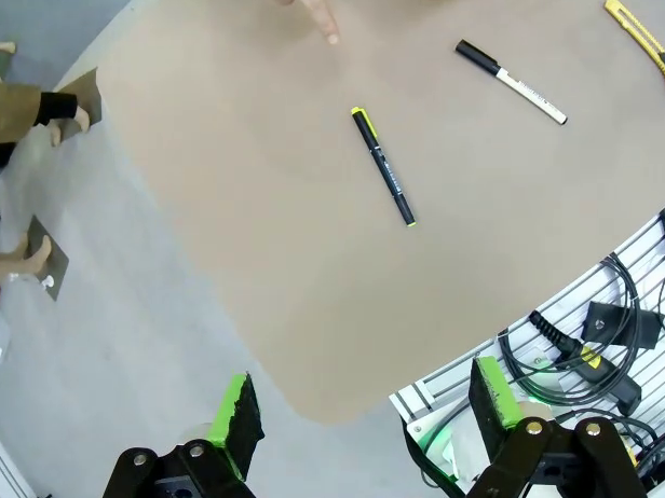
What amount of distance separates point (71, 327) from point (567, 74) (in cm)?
210.2

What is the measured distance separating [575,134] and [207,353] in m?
1.46

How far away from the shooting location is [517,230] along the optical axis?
1.216ft

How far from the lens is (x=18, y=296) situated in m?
1.72

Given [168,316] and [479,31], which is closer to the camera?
[479,31]

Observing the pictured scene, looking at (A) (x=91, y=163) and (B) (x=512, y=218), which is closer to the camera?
(B) (x=512, y=218)

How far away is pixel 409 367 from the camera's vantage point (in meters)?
0.41

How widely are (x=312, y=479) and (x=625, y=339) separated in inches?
54.32

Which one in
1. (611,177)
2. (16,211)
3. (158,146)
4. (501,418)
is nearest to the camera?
(501,418)

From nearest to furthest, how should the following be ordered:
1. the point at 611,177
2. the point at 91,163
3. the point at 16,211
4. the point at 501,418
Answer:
1. the point at 501,418
2. the point at 611,177
3. the point at 91,163
4. the point at 16,211

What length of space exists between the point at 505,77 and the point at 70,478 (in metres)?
2.96

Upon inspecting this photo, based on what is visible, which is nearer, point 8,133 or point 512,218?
point 512,218

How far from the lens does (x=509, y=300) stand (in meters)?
0.38

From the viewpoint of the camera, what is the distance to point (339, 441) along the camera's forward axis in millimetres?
1385

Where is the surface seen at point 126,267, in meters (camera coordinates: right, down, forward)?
(-0.874, 0.078, 1.508)

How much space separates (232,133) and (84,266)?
1555 mm

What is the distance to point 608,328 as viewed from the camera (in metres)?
0.47

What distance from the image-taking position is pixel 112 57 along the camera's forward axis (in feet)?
1.47

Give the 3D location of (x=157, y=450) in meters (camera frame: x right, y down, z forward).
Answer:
(-0.864, 0.984, 1.611)

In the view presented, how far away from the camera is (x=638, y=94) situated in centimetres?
31.9

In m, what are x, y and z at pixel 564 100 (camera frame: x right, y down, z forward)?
(0.244, -0.158, 0.342)

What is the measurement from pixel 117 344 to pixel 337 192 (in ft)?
5.28

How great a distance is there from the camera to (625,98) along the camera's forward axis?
32.4 cm
